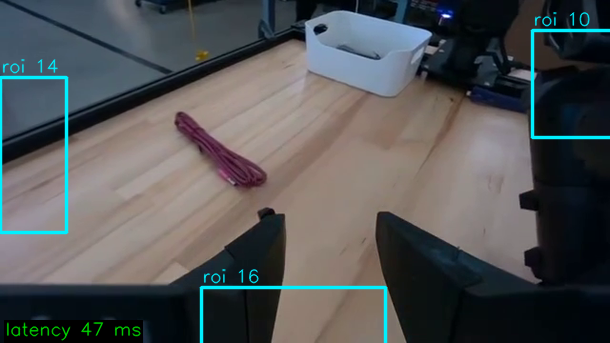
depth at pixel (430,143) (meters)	0.4
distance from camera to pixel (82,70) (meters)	2.4
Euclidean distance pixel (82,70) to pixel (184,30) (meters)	1.1
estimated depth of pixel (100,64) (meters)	2.5
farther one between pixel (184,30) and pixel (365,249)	pixel (184,30)
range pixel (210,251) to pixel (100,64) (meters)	2.9
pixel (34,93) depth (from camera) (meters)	2.1
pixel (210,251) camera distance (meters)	0.3
